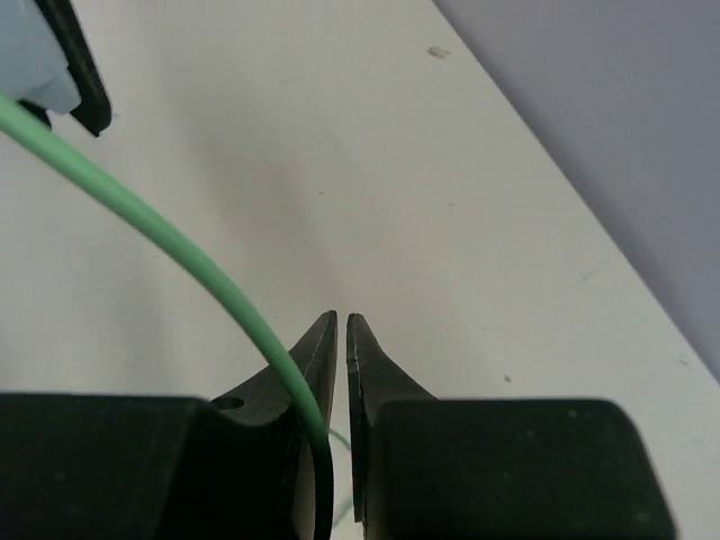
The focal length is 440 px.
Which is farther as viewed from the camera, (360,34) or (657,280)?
(360,34)

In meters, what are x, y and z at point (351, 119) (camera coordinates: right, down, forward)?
(-0.011, -0.198, 0.556)

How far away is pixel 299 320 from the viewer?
0.437 metres

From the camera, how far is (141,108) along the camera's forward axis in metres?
0.524

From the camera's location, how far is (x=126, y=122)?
1.686ft

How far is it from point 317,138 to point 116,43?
29.8 centimetres

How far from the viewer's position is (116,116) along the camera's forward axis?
51.5cm

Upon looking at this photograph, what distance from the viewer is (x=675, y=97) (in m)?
0.422

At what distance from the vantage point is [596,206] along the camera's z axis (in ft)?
1.794

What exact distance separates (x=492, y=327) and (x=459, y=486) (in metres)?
0.450

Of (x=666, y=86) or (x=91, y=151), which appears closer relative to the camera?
(x=666, y=86)

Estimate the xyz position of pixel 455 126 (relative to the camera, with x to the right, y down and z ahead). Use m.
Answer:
(0.124, -0.196, 0.573)

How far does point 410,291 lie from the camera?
1.526ft

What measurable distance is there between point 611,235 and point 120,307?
560 millimetres

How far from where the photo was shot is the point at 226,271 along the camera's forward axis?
0.449 m

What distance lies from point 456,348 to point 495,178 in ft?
0.752

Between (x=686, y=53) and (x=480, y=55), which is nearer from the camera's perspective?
(x=686, y=53)

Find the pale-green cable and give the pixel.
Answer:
(170, 231)
